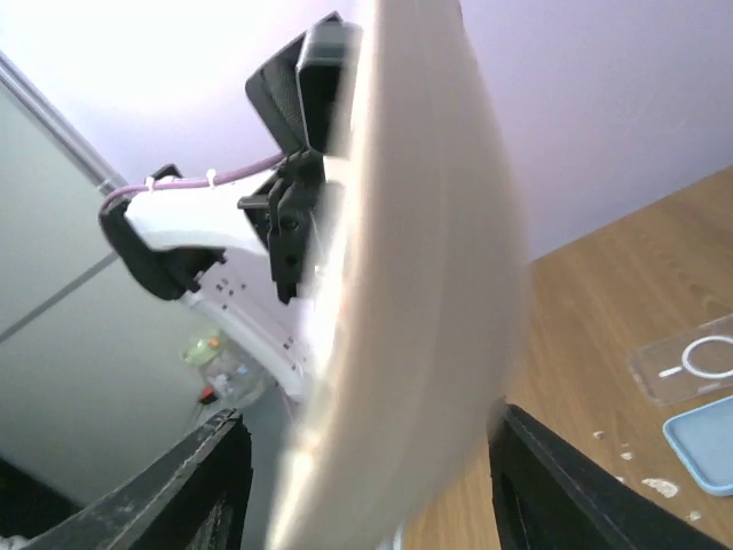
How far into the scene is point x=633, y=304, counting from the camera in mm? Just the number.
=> 563
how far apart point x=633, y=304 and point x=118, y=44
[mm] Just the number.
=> 814
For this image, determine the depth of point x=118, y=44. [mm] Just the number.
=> 664
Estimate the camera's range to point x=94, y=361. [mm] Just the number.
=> 1024
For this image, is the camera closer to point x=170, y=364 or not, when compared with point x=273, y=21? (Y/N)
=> N
